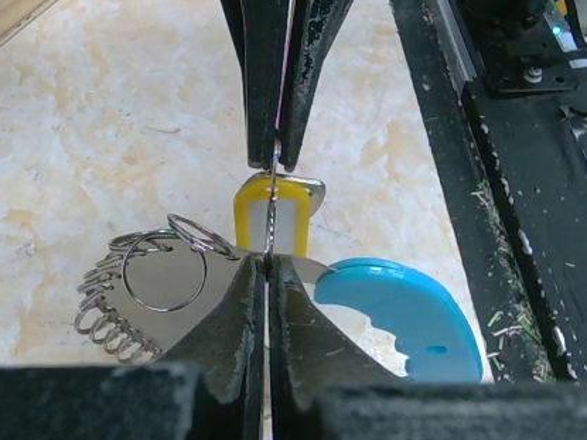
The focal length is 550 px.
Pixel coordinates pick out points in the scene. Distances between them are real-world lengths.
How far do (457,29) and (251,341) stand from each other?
43.6 cm

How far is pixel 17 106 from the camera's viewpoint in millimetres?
396

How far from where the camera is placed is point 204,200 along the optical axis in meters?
0.358

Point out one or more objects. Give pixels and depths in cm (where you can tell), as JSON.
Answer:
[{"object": "yellow-headed key", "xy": [273, 217], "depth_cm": 15.2}, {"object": "blue tag", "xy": [400, 326], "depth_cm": 17.4}, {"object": "keyring", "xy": [147, 280]}]

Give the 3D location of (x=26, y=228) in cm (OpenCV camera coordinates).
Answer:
(-16.9, 0.5, 33.9)

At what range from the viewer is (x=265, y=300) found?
0.114 metres

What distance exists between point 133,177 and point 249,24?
263 millimetres

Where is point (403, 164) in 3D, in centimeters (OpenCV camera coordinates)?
(7.5, -3.8, 38.3)

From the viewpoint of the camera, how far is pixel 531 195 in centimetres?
36.9

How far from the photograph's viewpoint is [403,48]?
1.529 feet

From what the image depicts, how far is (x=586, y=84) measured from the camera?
425mm

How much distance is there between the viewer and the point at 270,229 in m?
0.153

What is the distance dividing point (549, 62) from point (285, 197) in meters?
0.362

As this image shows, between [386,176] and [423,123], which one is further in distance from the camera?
[423,123]

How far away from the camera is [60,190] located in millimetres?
357

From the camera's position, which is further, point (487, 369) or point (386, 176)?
point (386, 176)

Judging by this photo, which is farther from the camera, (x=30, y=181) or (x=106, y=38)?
(x=106, y=38)

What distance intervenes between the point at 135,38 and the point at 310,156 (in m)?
0.186
